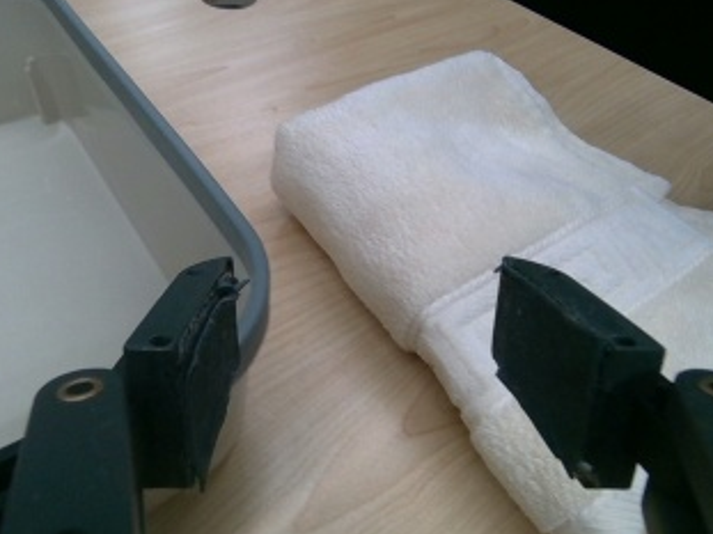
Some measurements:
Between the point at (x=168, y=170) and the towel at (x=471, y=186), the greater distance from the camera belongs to the towel at (x=471, y=186).
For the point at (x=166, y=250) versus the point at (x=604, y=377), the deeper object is the point at (x=166, y=250).
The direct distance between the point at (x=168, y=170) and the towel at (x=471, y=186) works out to 12.7 cm.
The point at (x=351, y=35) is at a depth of 41.4 cm.
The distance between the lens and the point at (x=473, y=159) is 24.5 cm.
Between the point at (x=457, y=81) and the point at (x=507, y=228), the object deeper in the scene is the point at (x=457, y=81).
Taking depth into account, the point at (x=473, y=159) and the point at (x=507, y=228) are 4.6 cm apart.
